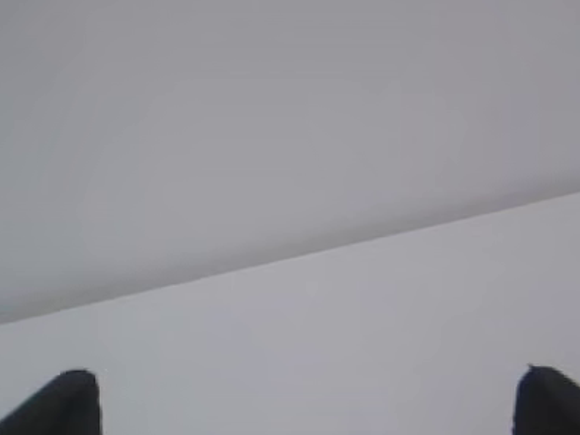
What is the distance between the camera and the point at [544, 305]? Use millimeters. 436
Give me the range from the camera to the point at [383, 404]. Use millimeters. 365
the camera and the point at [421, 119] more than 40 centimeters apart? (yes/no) yes
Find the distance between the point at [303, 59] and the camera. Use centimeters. 45
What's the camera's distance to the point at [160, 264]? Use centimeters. 49
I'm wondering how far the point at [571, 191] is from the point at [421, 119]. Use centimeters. 17
